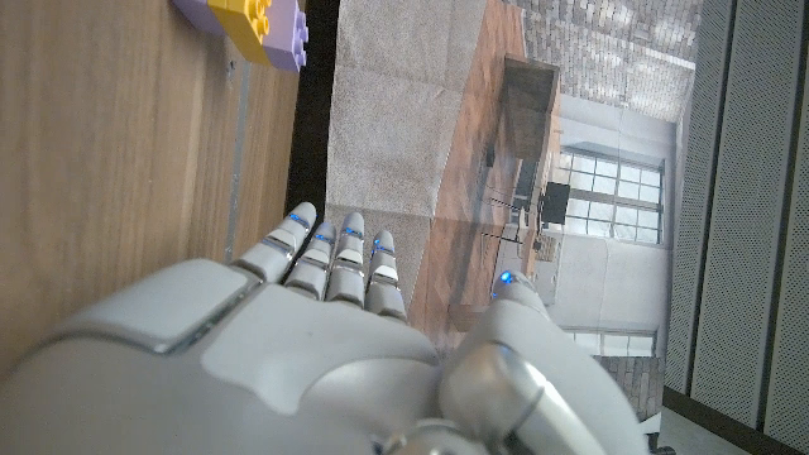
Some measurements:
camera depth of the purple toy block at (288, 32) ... 184 mm
